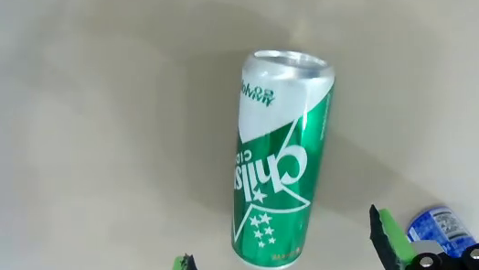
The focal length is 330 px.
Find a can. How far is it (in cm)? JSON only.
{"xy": [280, 159], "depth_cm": 17.7}
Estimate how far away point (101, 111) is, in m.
0.212
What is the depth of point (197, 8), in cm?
19.1
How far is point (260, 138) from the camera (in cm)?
17.8
